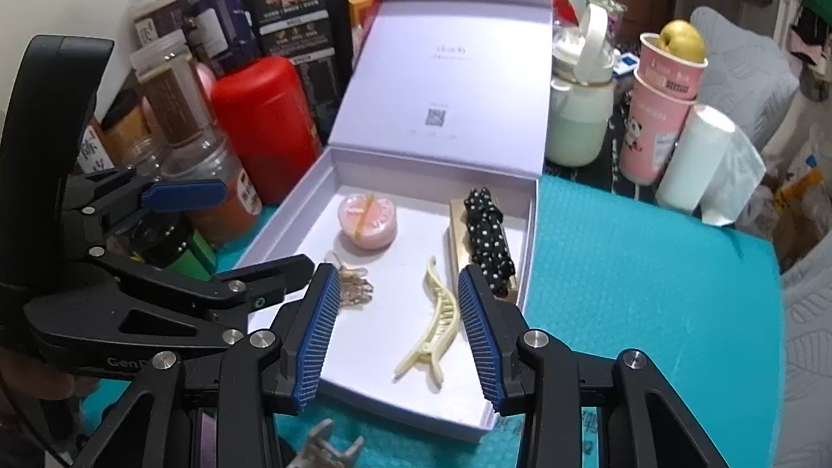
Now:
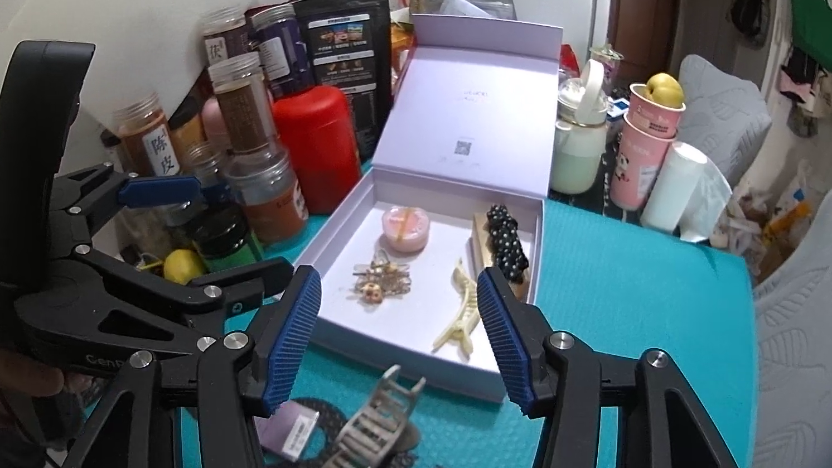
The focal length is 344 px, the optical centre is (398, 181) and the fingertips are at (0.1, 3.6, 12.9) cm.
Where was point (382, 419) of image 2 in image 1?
out of view
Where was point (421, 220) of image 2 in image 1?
[386, 210]
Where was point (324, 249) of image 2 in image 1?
[273, 248]
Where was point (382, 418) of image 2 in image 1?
out of view
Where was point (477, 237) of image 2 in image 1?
[453, 230]
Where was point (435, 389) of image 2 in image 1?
[398, 425]
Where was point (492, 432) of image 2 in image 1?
out of view
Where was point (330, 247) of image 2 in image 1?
[282, 244]
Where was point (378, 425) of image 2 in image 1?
out of view
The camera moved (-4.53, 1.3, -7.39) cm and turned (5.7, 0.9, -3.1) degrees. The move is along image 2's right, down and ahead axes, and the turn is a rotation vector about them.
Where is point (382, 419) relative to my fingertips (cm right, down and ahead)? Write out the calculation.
In image 1: out of view, so can't triangulate
Depth ≈ 19.2 cm
Right of the camera ≈ -1.1 cm
Down from the camera ≈ 16.1 cm
From the fingertips = (right, down, depth) − fingertips = (-1.1, 16.1, 19.2) − (0.1, 3.6, 12.9) = (-1.2, 12.5, 6.3) cm
If I closed now, would that point be between the fingertips? no
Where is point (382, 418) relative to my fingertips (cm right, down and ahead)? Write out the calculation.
In image 1: out of view, so can't triangulate
Depth ≈ 19.3 cm
Right of the camera ≈ -1.1 cm
Down from the camera ≈ 16.0 cm
From the fingertips = (right, down, depth) − fingertips = (-1.1, 16.0, 19.3) − (0.1, 3.6, 12.9) = (-1.2, 12.4, 6.4) cm
If I closed now, would that point be between the fingertips? no
